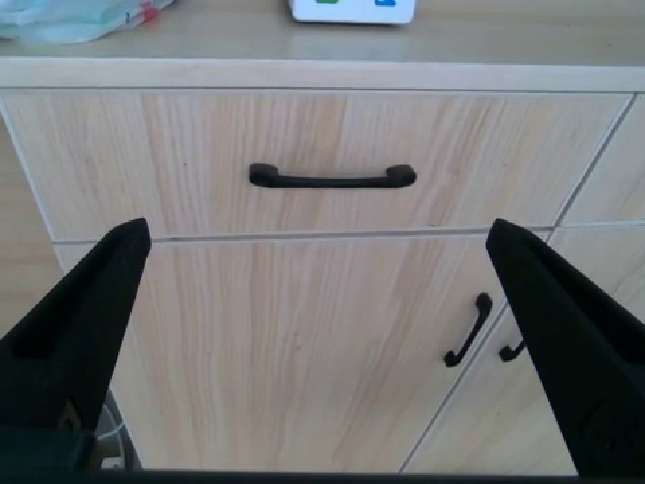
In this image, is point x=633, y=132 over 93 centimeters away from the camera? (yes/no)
No
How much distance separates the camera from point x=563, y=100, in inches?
13.9 inches
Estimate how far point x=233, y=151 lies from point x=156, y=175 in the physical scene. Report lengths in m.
0.063 meters
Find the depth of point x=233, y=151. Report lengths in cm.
33.2 centimeters
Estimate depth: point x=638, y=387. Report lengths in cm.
8.0 centimeters
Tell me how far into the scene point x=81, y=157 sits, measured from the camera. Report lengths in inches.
12.5 inches
